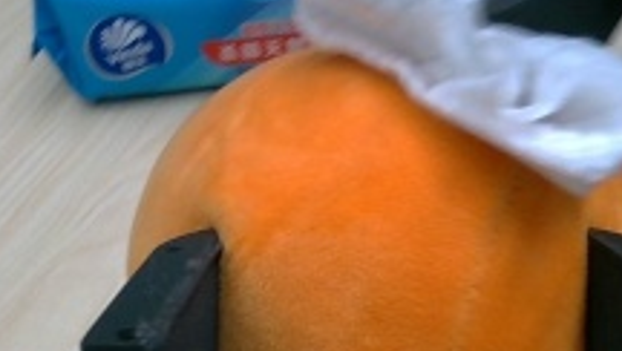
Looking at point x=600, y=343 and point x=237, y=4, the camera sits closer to point x=600, y=343.
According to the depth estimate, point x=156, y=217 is 10 centimetres from the camera.
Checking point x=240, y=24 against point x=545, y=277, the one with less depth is point x=545, y=277.
